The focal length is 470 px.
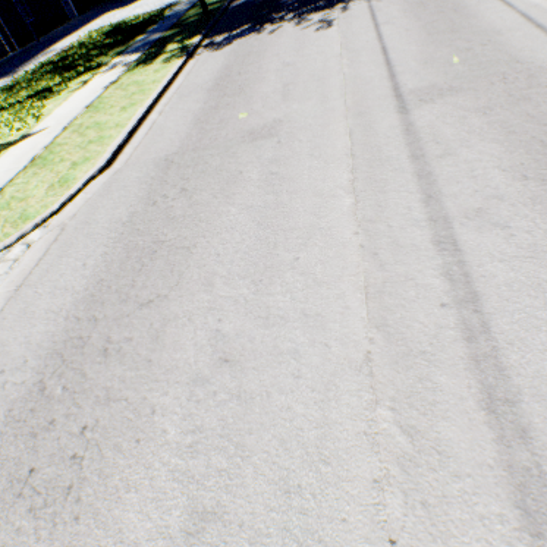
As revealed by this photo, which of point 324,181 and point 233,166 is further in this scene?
point 233,166

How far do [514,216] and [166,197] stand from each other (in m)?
4.66

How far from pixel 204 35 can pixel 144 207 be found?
1049cm

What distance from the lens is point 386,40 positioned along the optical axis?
373 inches

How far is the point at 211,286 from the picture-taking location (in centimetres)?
501

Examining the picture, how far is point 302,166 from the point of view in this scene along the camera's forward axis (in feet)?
21.0

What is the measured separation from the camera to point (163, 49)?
14752 millimetres

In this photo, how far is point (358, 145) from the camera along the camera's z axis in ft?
20.8

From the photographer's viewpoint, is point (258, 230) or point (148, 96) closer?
point (258, 230)

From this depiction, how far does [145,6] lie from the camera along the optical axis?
2590 cm

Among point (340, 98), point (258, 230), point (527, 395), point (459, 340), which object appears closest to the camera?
point (527, 395)

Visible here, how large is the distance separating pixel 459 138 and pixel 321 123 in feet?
7.63

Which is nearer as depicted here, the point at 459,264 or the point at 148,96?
the point at 459,264

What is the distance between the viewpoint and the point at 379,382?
11.7ft

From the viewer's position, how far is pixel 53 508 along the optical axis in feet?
12.1

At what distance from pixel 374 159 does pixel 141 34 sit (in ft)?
52.6

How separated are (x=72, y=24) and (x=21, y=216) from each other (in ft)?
90.2

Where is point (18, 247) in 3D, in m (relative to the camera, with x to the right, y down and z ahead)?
(-3.68, -0.43, 7.07)

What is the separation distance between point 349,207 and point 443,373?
2427 millimetres

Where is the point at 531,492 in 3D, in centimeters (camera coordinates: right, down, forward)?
(148, 123, 273)

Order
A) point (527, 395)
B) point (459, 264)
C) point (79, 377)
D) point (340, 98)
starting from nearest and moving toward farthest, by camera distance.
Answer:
point (527, 395), point (459, 264), point (79, 377), point (340, 98)

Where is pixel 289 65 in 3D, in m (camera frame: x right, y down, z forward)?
(0.37, -4.68, 10.05)

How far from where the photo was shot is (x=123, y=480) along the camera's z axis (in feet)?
12.0
